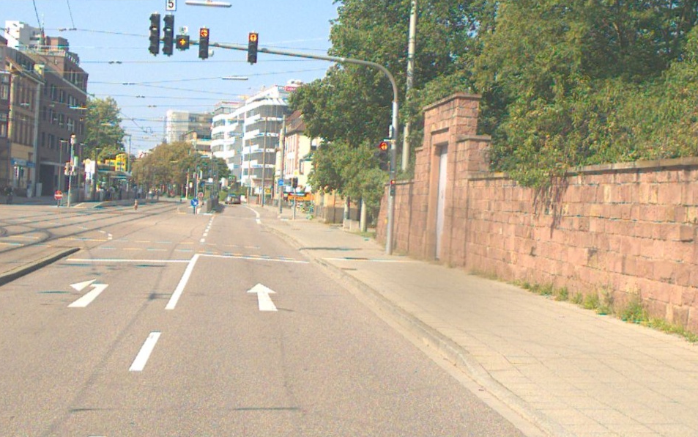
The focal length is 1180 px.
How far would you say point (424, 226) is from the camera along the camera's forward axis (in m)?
31.8

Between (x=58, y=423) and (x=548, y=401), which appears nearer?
(x=58, y=423)

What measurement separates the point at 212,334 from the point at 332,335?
4.49 ft

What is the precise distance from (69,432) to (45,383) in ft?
6.45

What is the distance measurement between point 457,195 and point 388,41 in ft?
53.8

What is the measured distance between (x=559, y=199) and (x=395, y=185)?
19.4 meters

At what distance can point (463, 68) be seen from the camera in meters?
43.1

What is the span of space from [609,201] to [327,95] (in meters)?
30.0

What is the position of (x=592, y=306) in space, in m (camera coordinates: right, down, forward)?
(3.40, 1.16, 16.72)

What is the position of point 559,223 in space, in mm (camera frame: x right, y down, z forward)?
(3380, 79, 19201)

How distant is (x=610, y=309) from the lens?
16115 mm

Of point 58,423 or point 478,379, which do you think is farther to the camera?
point 478,379

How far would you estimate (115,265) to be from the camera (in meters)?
24.5

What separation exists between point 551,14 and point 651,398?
27.1 metres

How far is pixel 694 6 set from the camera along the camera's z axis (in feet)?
113

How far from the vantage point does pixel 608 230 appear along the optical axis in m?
16.6

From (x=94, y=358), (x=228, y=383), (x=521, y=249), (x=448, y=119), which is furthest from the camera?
(x=448, y=119)

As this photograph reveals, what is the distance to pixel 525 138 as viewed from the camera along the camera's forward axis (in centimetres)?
1970

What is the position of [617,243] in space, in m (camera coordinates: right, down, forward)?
(3.65, 0.32, 16.28)

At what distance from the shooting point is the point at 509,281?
71.3ft

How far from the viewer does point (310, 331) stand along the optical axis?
45.5 feet

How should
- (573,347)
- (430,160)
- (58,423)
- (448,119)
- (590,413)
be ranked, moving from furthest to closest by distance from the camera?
(430,160), (448,119), (573,347), (590,413), (58,423)

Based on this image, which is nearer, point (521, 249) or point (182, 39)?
point (521, 249)
